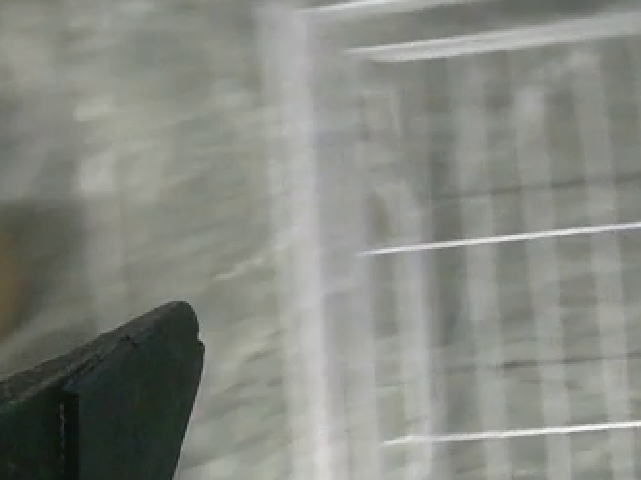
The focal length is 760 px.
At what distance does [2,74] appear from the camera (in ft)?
1.468

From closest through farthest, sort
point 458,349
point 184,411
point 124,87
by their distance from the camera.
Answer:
point 184,411 < point 458,349 < point 124,87

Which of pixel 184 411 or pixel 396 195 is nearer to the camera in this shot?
pixel 184 411

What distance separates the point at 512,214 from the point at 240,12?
17.7 cm

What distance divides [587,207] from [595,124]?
4.1 centimetres

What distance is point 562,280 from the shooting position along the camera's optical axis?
0.359m

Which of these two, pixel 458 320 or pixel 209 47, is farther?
pixel 209 47

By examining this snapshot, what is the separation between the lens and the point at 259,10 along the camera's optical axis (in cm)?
40.4

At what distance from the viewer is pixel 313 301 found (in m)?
0.396

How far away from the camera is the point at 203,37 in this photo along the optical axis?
16.27 inches

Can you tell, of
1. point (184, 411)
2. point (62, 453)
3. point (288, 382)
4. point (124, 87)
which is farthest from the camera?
point (124, 87)

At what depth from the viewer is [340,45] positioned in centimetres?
39.2

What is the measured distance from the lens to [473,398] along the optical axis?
1.217 ft

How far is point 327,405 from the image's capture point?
0.393 m

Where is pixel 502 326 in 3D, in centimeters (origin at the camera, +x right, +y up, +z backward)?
(9.0, -4.3, -36.7)

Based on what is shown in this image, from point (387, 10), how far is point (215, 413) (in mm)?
226

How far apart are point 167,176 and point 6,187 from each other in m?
0.094

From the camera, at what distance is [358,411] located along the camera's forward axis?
0.388 metres

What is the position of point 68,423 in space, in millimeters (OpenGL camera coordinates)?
(-31, -23, -101)

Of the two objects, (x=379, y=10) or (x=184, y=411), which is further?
(x=379, y=10)

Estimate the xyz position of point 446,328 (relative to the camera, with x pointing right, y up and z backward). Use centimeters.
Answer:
(6.3, -4.4, -37.5)

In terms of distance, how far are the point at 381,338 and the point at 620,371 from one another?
119 millimetres
